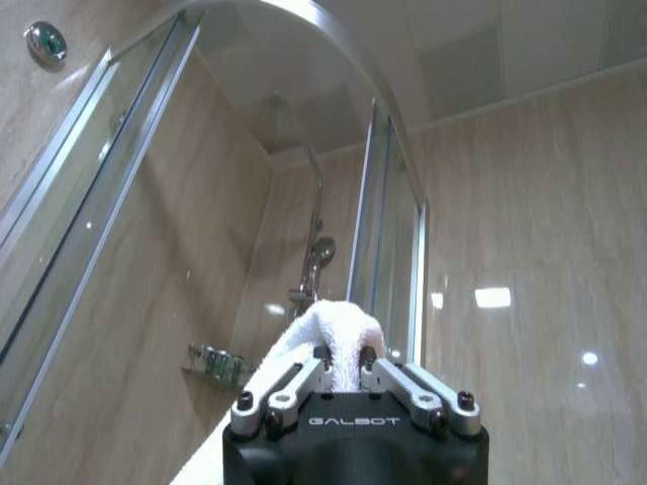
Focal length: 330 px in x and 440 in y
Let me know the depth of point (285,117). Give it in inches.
Approx. 49.1 in.
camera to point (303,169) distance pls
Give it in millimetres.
Approx. 1774 mm.
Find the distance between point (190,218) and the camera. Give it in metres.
Approx. 1.362 m.
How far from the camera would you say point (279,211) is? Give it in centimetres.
Approx. 172.5 cm.
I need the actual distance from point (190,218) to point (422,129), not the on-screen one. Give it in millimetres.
Approx. 1052 mm.
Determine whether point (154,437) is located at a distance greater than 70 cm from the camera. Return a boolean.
True
